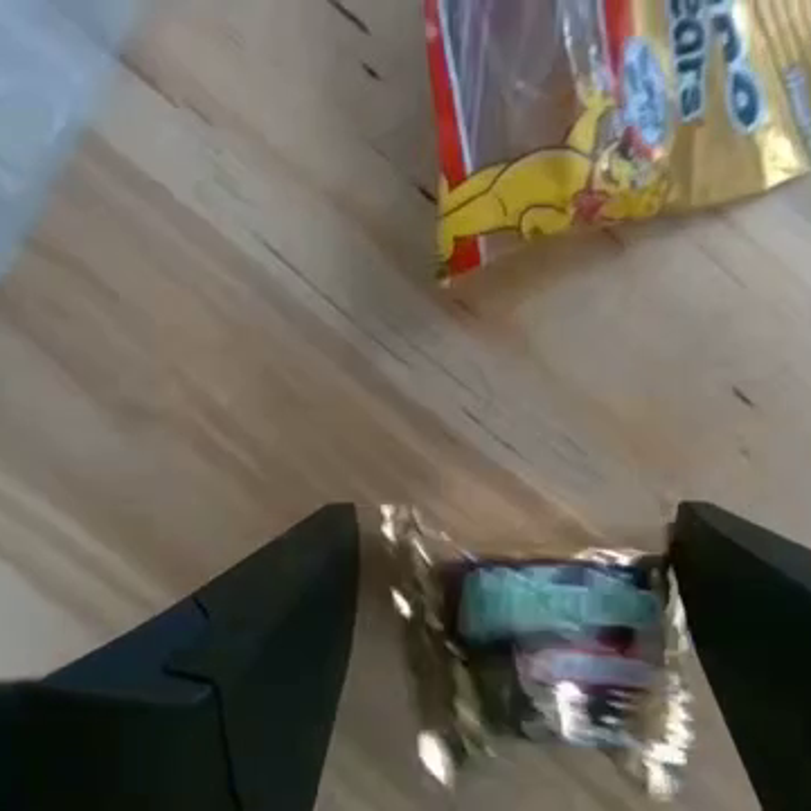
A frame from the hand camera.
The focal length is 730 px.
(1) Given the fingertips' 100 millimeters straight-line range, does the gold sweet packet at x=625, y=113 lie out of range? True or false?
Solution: false
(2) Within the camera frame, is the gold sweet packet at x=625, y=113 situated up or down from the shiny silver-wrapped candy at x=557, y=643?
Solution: up
